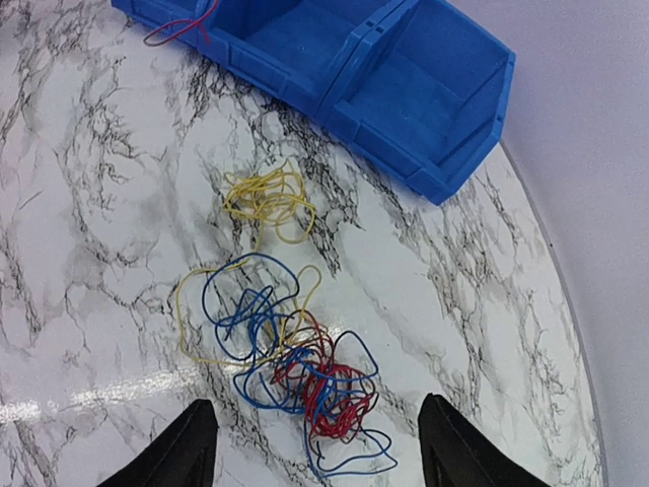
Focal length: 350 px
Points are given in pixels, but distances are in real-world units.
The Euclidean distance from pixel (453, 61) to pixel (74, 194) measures four hundred seventy-eight millimetres.
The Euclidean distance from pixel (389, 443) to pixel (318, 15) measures five hundred thirty millimetres.
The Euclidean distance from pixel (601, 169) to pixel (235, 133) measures four hundred forty-one millimetres.
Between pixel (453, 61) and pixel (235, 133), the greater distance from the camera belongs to pixel (453, 61).
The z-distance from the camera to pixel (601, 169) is three hundred thirty-four millimetres.
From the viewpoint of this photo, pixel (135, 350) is two hundred thirty-eight millimetres away.
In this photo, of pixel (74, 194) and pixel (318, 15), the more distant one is pixel (318, 15).
